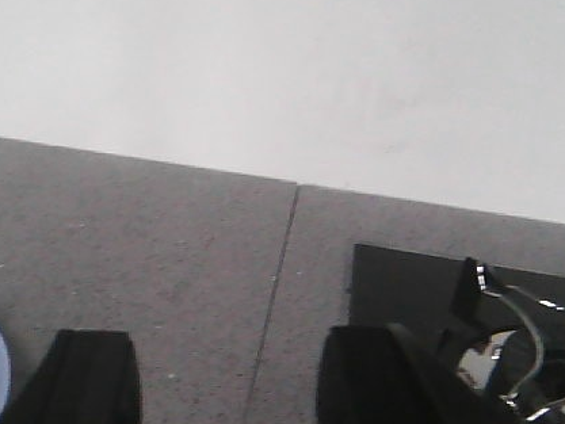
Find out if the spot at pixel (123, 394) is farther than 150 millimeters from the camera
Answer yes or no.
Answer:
no
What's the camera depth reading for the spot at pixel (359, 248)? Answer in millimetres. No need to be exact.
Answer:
606
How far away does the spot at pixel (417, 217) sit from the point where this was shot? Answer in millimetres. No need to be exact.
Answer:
670
